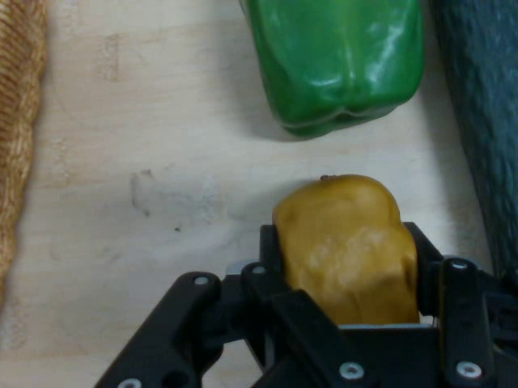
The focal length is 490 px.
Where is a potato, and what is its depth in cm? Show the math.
Position in the image: (348, 242)
Endpoints: (282, 253), (415, 247)
Apparent span = sqrt((415 - 282)**2 + (253 - 247)**2) = 133 px
Real span ~ 4.4 cm
Distance = focal length * real span / apparent span = 490 * 4.4 / 133 = 16.2 cm
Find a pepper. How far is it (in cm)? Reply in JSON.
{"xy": [340, 57], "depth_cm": 16.2}
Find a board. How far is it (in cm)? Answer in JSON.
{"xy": [145, 161], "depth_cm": 23.0}
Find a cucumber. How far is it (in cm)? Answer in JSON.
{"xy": [486, 120], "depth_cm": 18.9}
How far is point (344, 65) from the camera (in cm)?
16.2
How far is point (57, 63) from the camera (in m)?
0.239
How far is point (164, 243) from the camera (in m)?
0.225
